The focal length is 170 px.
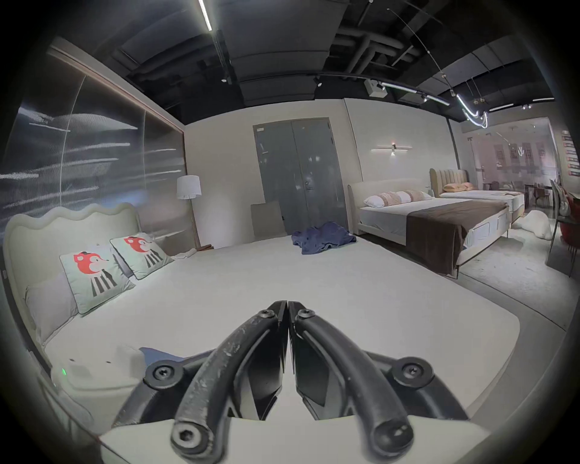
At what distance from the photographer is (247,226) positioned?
301.0 centimetres

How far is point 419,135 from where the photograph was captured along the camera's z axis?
2.91 meters

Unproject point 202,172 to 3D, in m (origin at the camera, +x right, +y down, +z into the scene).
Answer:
(-1.608, -1.107, 2.788)

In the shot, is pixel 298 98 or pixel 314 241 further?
pixel 298 98

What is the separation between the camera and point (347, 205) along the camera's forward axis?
311.0cm

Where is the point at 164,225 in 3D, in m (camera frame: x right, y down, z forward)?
(-1.709, -0.098, 1.944)

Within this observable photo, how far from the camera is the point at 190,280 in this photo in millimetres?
746

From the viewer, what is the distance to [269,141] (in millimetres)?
2819

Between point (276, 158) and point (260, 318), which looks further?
point (276, 158)

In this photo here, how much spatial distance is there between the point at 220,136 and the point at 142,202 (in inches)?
75.74

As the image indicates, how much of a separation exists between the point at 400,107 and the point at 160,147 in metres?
4.93

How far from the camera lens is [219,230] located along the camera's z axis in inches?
116.26

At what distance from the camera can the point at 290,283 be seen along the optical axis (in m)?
0.59

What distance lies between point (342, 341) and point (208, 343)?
405mm

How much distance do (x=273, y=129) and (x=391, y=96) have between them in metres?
3.02

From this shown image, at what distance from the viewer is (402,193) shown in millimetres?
2603

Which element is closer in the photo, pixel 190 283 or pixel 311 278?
pixel 311 278

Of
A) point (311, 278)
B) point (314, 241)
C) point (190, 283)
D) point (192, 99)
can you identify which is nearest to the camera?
point (311, 278)

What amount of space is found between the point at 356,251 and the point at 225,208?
264.7cm

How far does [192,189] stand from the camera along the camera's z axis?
212.2 centimetres

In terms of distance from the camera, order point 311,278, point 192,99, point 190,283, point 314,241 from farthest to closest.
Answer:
point 192,99, point 314,241, point 190,283, point 311,278

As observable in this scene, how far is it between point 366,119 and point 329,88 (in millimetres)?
1001

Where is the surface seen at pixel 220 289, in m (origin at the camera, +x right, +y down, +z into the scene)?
(-0.272, 0.225, 0.623)
